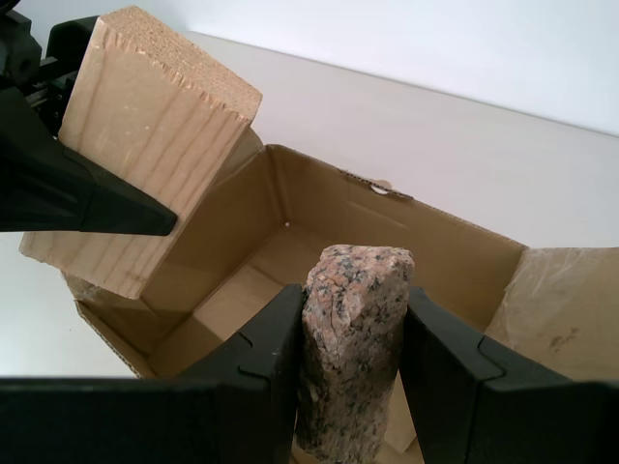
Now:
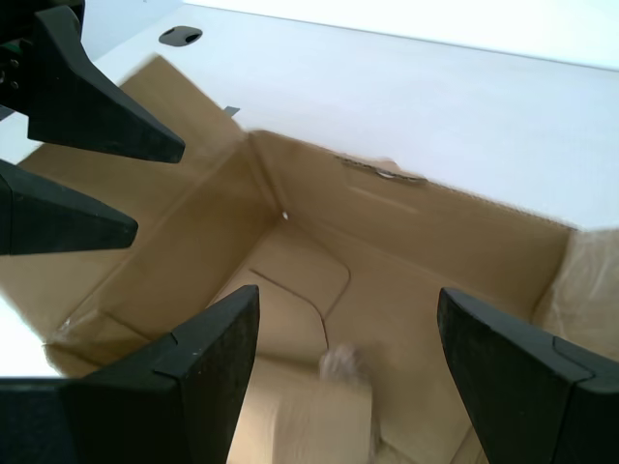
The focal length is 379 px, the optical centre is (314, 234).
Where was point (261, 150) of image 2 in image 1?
[275, 162]
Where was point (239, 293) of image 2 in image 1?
on the gripper
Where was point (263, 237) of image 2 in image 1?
[266, 240]
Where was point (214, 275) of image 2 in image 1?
[220, 267]
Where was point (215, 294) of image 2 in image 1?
[218, 285]
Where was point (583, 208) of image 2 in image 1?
[546, 242]
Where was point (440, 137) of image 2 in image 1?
[430, 171]
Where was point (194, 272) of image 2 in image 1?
[204, 261]
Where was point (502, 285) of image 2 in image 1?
[470, 296]
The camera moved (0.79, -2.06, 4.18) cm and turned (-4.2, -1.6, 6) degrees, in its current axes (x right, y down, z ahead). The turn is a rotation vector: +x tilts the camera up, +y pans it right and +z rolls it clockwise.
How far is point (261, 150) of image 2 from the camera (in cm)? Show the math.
In image 1: (275, 162)
Lens distortion: small
Corrected for the turn = (275, 162) rotated by (4.2, 1.6, -6) degrees = (276, 137)
Shift in x = 276 - 261 = 15 px
Pixels from centre = 276 - 314 = -38 px
Depth = (focal length * move right - pixels from centre * move ahead) / shift = (379 * 0.79 - (-38) * 4.18) / 15 = (299.41 - (-158.84)) / 15 = 458.25 / 15 = 30.6 cm
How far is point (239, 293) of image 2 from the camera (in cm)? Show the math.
In image 1: it moves with the camera, so can't triangulate
Depth ~ 9.9 cm
